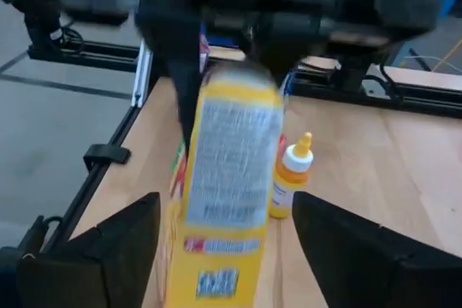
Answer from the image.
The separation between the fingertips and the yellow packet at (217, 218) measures 1 centimeter.
